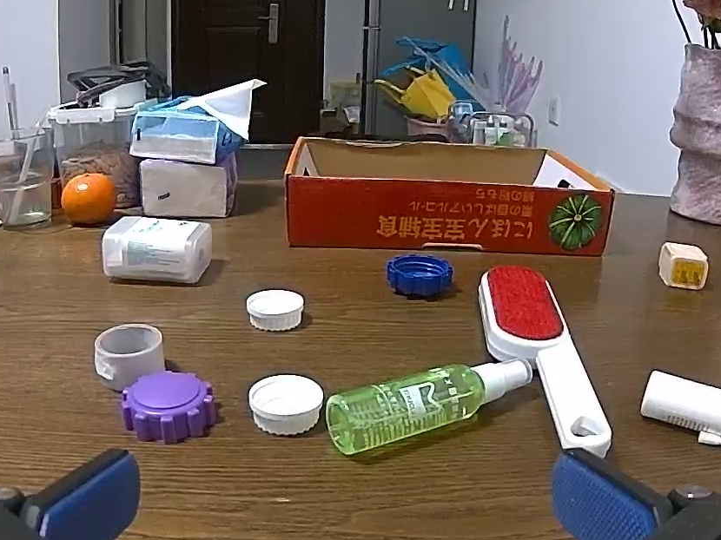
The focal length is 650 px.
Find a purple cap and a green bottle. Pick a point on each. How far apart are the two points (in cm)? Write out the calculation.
Purple cap: pixel (165, 406), depth: about 33.9 cm
Green bottle: pixel (367, 418), depth: about 32.5 cm
Gap in the image plane: about 10.9 cm
Depth gap = 33.9 - 32.5 = 1.4 cm
Straight-line distance = sqrt(gap in the image plane^2 + depth gap^2) = sqrt(10.9^2 + 1.4^2) = 11.0 cm
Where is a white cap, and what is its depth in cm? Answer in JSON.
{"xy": [286, 403], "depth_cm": 35.4}
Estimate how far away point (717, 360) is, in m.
0.435
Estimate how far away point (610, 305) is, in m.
0.525
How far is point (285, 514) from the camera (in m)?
0.293
